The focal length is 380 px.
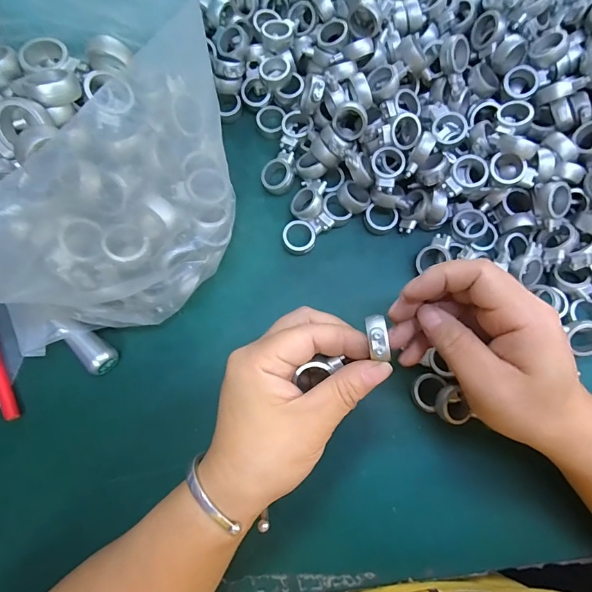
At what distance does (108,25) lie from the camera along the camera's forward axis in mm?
208

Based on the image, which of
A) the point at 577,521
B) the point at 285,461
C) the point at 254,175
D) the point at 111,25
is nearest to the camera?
the point at 285,461

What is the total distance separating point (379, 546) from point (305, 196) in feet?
0.847

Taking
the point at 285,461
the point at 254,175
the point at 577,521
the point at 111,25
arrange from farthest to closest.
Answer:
the point at 254,175
the point at 577,521
the point at 111,25
the point at 285,461

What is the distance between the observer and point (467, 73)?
12.13 inches

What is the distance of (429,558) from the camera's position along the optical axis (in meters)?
0.253

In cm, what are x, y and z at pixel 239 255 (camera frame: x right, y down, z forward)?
(-4.5, -3.1, 30.6)

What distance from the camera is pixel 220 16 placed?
12.90 inches

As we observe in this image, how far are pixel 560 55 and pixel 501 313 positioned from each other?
0.232 meters

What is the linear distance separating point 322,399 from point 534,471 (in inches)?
6.76

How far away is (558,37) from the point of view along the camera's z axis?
0.290 metres

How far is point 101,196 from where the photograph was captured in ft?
0.703

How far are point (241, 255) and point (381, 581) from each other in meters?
0.249

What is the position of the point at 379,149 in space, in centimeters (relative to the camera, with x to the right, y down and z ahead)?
(6.4, -11.2, 29.6)

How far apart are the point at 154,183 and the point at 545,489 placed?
1.030 feet

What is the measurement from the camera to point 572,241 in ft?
0.915

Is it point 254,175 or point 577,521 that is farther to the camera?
point 254,175

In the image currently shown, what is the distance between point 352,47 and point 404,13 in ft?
0.176

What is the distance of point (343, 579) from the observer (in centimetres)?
24.8

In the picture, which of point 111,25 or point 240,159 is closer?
point 111,25

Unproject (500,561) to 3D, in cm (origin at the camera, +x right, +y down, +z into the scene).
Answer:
(13.8, 17.9, 25.1)

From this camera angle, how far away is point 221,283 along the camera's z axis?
299mm
